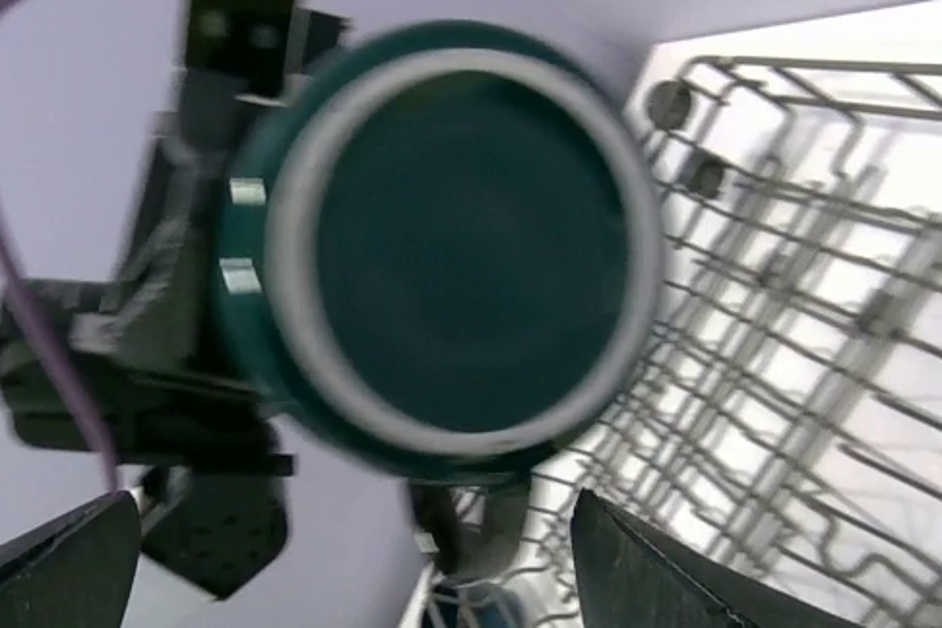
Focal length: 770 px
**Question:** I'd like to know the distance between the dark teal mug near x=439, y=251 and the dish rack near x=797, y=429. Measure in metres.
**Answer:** 0.390

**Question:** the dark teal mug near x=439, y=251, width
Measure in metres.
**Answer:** 0.079

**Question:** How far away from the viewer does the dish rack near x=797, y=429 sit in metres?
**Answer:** 0.443

